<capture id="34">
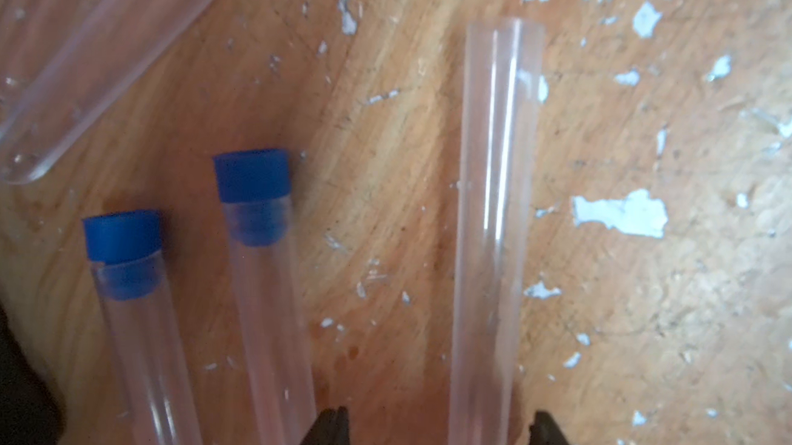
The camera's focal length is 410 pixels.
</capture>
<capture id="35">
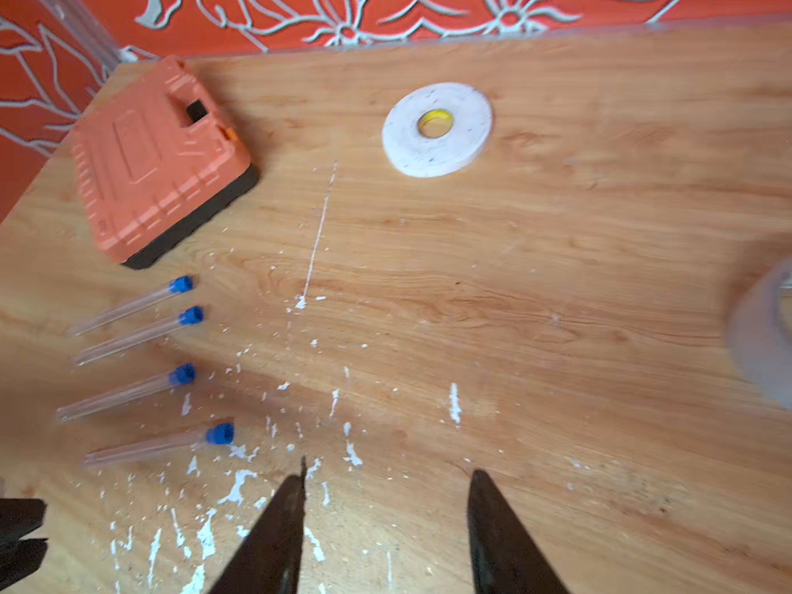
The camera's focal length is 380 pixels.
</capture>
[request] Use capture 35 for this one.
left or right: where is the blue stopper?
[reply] Left.
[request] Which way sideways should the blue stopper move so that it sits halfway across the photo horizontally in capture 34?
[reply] Right.
